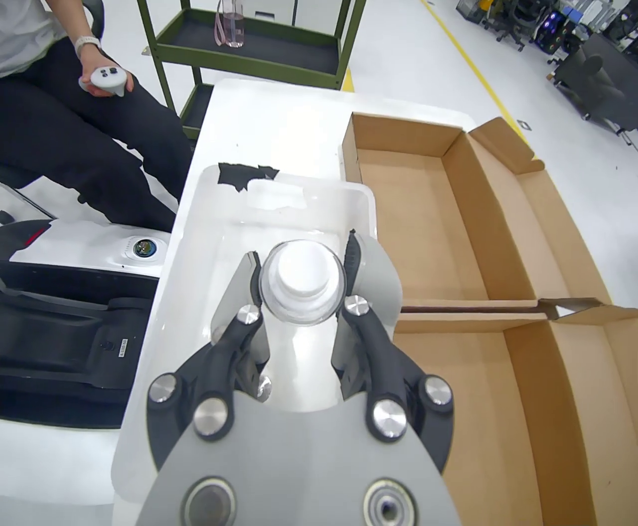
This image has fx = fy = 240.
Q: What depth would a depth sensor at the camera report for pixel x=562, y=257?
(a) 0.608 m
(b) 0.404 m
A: b
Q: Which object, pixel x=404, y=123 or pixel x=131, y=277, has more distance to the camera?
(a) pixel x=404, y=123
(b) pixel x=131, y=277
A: b
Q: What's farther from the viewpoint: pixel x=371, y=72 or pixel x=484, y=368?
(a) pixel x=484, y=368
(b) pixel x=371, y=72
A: b
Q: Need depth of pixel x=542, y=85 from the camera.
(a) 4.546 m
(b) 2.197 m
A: b
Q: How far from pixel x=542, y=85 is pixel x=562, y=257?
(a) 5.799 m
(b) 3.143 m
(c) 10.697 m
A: b
